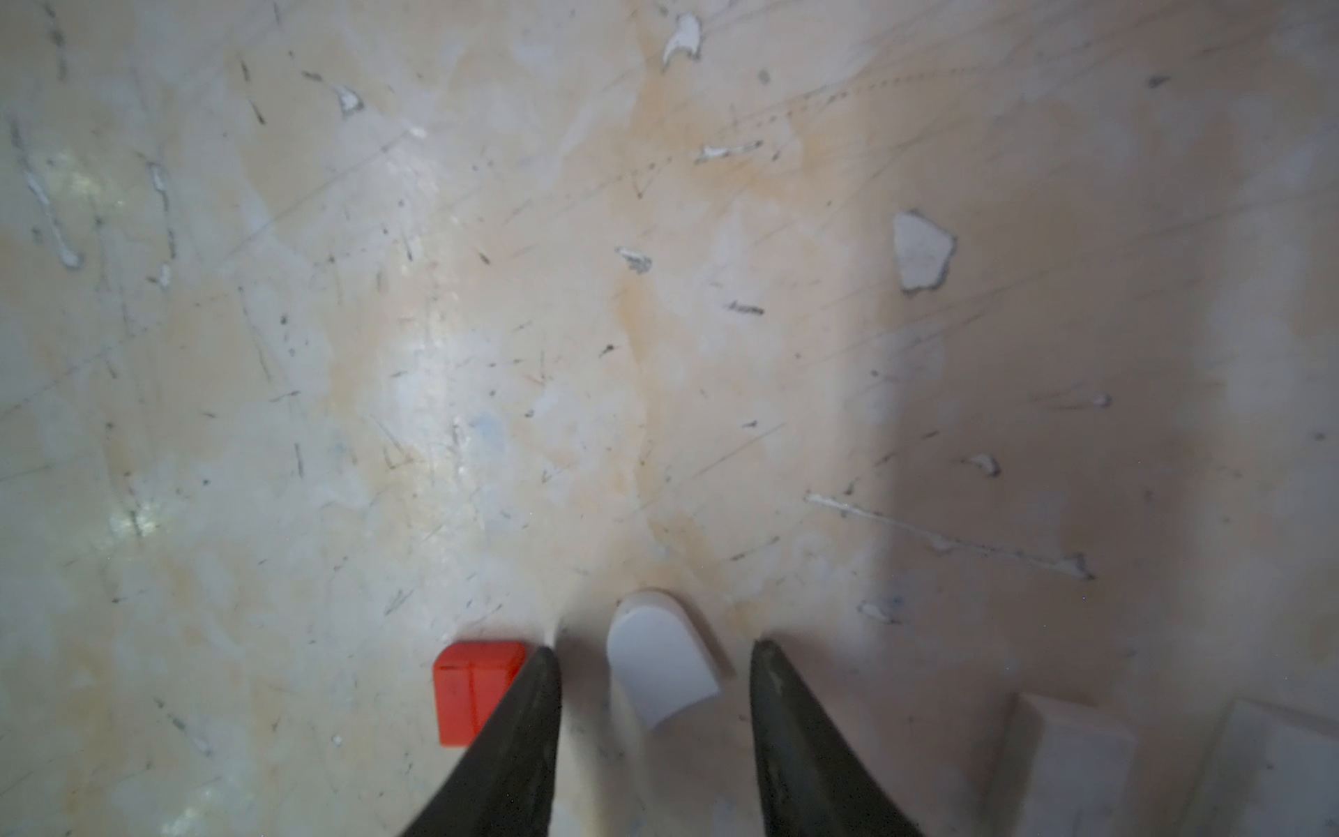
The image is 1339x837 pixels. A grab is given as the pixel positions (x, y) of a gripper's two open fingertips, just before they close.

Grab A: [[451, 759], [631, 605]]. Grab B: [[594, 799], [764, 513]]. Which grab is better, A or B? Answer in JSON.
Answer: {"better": "B", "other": "finger_hits_object"}

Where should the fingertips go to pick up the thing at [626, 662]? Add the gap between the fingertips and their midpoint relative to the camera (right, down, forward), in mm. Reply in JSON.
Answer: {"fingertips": [[573, 695], [742, 594]], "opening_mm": 40, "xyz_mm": [1, 46, 95]}

